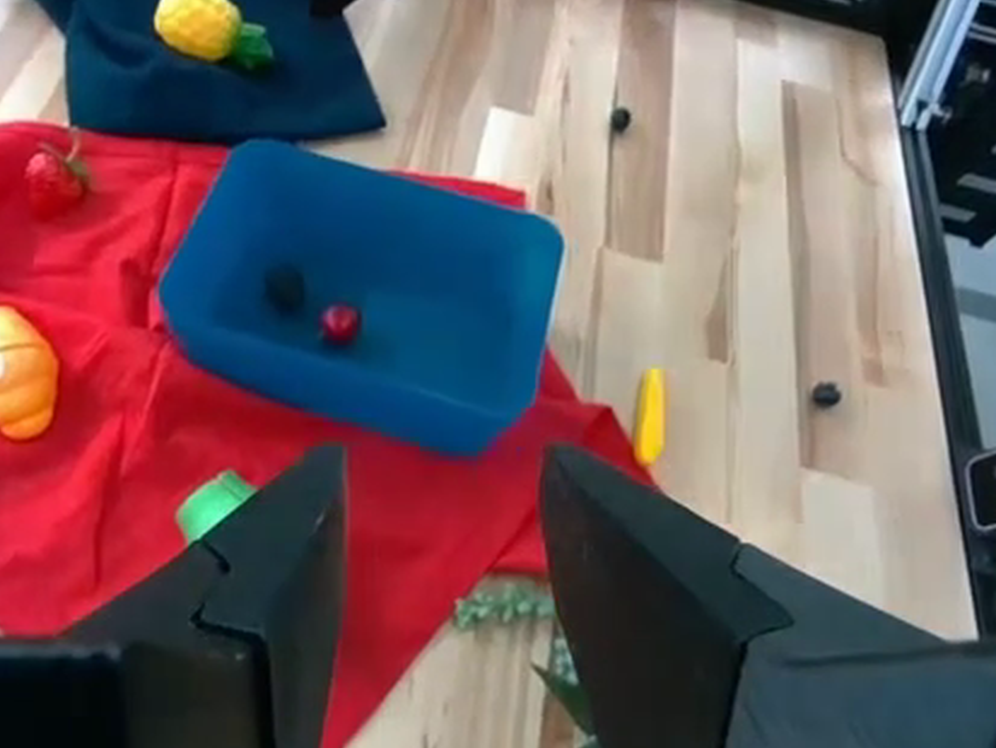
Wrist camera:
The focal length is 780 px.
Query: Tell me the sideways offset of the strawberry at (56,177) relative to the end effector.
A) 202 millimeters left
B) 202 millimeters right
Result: A
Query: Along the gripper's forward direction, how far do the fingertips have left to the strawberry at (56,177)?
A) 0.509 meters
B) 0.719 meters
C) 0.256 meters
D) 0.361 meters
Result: D
